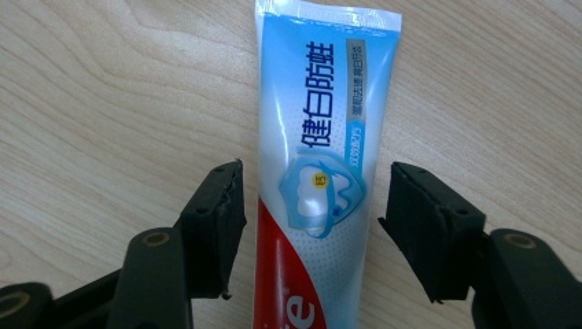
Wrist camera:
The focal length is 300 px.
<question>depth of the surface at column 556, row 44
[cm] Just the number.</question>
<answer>12.4</answer>
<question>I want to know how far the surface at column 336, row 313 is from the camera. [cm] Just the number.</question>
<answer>10.3</answer>
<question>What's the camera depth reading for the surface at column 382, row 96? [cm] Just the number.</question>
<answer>11.3</answer>
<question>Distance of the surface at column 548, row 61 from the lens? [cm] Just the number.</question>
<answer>12.4</answer>
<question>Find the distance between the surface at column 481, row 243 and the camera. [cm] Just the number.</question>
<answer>6.8</answer>
